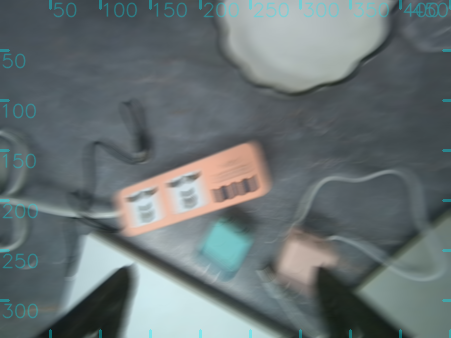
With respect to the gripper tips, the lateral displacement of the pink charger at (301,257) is 6.7 centimeters to the right.
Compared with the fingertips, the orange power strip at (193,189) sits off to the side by 3.2 centimeters to the left.
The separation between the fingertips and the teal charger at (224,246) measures 9.3 centimeters.
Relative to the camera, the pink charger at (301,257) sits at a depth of 16.7 centimeters.
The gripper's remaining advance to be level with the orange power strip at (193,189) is 9.7 centimeters.
